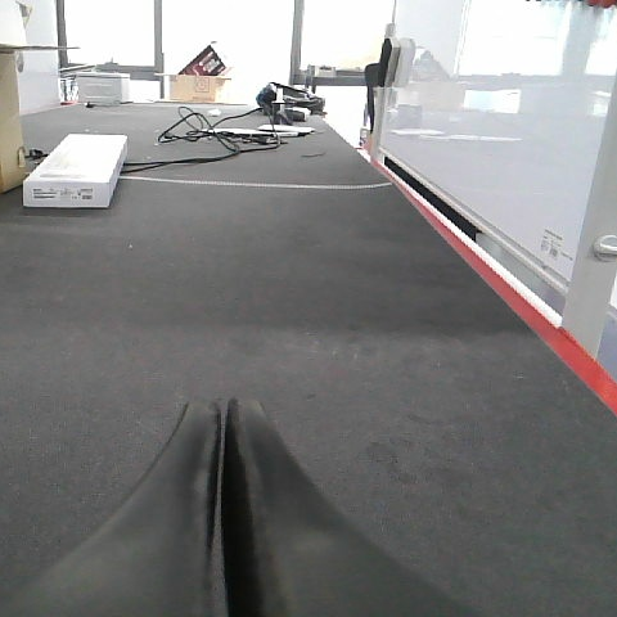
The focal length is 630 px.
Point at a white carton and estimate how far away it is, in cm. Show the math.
Position in the image: (77, 176)
Edges: (35, 170), (120, 170)
Size in the image = 120 - 35 = 85 px
Real size ~ 14.6 cm
Distance from the camera = focal length * real size / size in the image = 630 * 14.6 / 85 = 108.2 cm
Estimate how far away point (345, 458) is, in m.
0.420
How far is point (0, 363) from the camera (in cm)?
53.4
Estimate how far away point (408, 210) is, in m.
1.097
